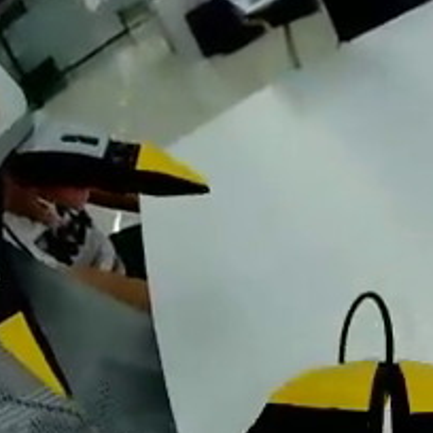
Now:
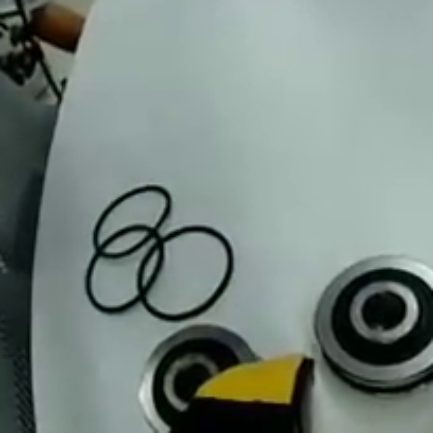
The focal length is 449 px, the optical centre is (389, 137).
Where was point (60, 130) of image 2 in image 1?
[161, 332]
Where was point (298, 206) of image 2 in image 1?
hidden
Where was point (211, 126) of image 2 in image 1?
[316, 320]
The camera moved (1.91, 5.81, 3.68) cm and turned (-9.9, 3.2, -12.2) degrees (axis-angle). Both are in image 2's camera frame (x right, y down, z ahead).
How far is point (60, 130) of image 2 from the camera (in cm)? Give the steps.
In image 1: (161, 332)
Lens distortion: too large to triangulate
Depth: about 24.0 cm
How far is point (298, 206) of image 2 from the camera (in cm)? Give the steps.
In image 1: hidden, so can't triangulate
Depth: about 17.9 cm
